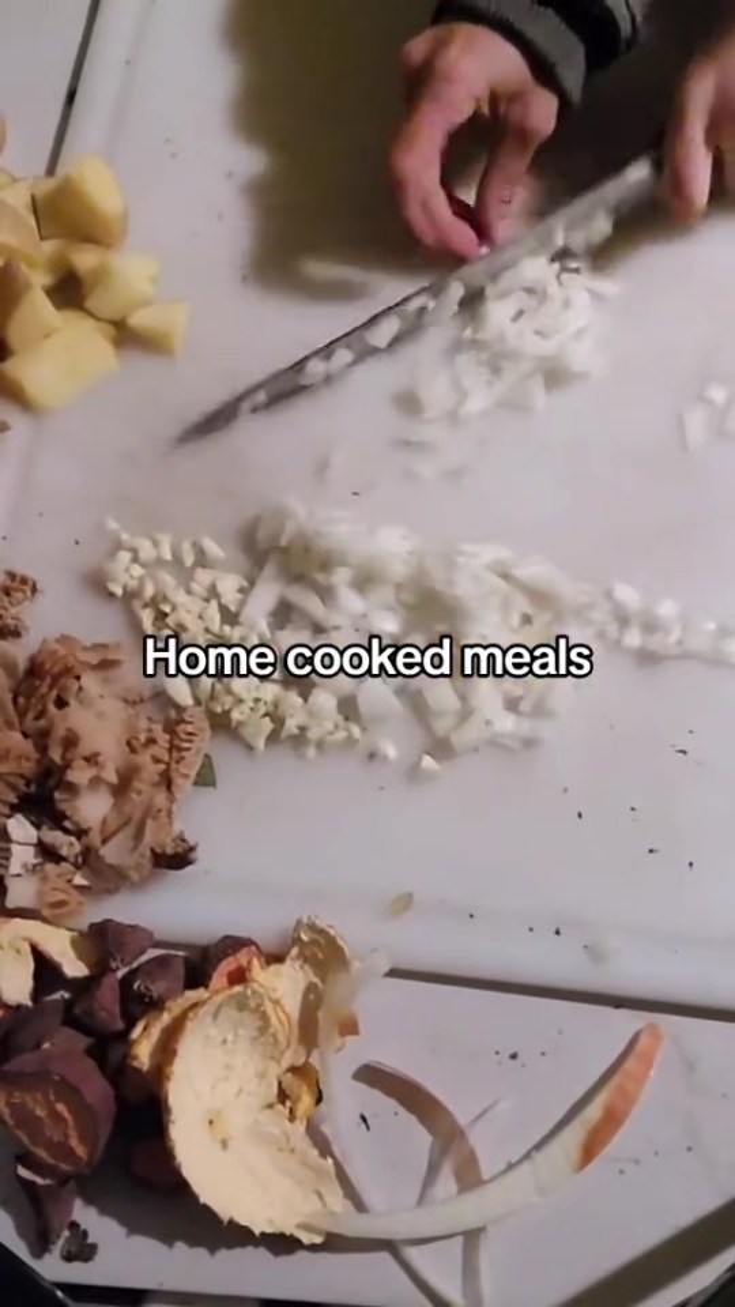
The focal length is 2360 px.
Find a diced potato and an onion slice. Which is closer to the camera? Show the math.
Diced potato: at (83, 204), depth: about 90.9 cm
Onion slice: at (528, 1168), depth: about 78.2 cm
Comparison: 78.2 < 90.9
Answer: onion slice
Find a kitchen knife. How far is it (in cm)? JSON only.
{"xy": [438, 297], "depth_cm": 89.2}
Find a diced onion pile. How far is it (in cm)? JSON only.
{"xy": [517, 341], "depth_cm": 87.8}
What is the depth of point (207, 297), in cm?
91.6
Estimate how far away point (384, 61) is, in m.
0.956
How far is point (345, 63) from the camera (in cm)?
95.8
